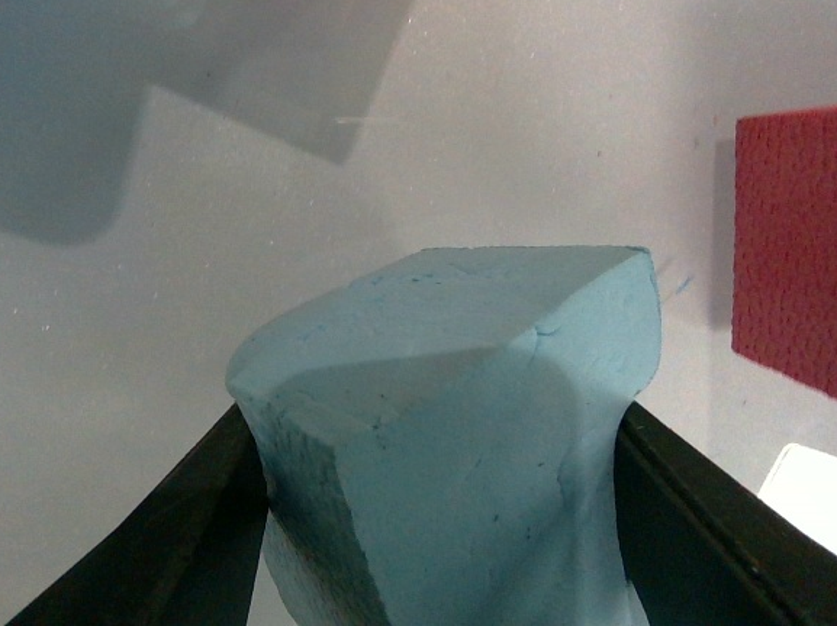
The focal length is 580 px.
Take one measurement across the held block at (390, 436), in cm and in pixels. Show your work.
True size ≈ 5.2 cm
Endpoints: (253, 436), (615, 436)
Size in pixels = 615 − 253 = 362 px
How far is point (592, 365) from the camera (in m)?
0.084
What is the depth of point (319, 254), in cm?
14.4
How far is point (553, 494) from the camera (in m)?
0.082
